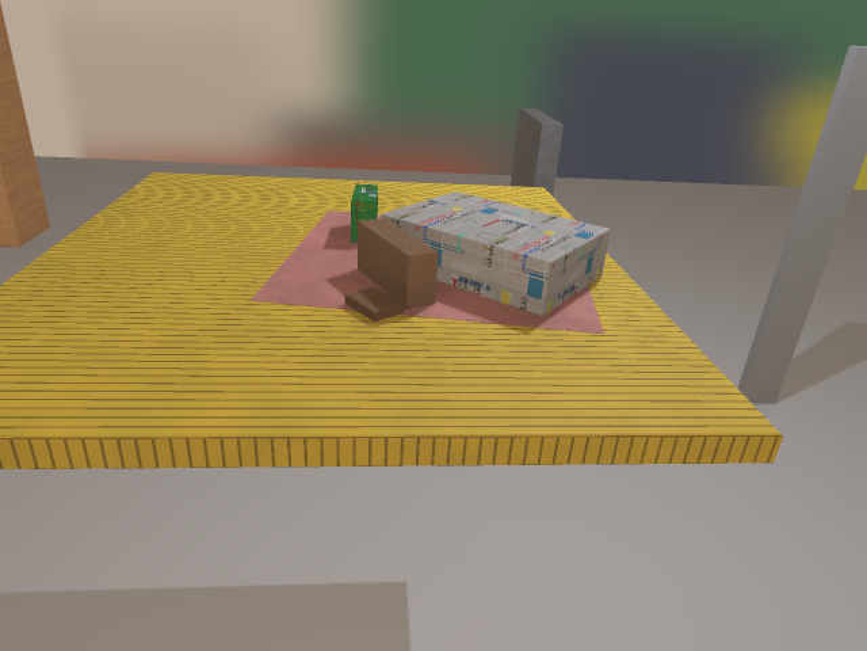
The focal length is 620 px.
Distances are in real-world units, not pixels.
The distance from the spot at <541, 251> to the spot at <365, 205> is 26.1 centimetres.
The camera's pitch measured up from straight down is 64°.
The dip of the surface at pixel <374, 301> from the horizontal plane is 1°.
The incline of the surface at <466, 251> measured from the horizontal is 90°.
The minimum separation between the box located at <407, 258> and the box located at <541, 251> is 0.5 centimetres.
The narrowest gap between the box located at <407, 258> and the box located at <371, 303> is 0.7 centimetres.
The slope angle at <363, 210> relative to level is 90°.
